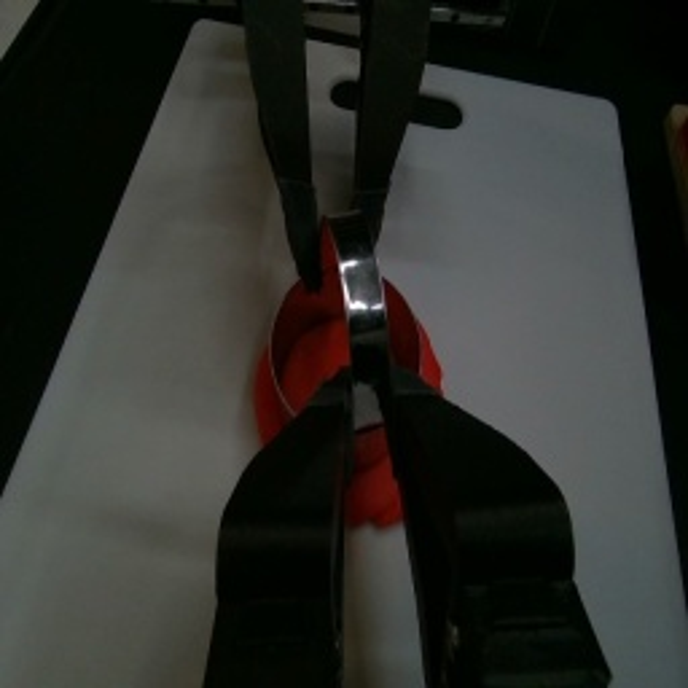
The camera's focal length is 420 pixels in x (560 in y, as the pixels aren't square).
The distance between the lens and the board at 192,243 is 22 centimetres.
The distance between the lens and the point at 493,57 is 29 centimetres.
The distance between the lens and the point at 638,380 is 20 centimetres.
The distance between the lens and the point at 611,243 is 23 centimetres.
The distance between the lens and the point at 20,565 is 16 centimetres.
